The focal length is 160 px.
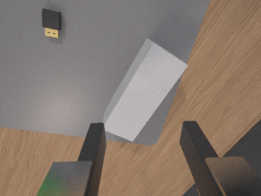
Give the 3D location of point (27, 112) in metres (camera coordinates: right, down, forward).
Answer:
(-0.154, 0.022, 0.242)

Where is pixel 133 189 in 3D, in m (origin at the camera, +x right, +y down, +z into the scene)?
(0.008, 0.193, 0.338)

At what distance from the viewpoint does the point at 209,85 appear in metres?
0.236

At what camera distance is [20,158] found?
0.931 ft

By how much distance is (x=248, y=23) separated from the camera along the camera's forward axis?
0.200 m

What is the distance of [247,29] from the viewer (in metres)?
0.203

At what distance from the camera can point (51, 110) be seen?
9.53 inches

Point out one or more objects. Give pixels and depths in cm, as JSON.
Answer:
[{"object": "block", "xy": [142, 90], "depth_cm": 18.1}, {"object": "plug", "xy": [51, 22], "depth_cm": 18.2}]

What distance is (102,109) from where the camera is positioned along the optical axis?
24.6 centimetres

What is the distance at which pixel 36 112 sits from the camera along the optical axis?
0.243 meters

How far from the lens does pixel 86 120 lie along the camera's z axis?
0.253m
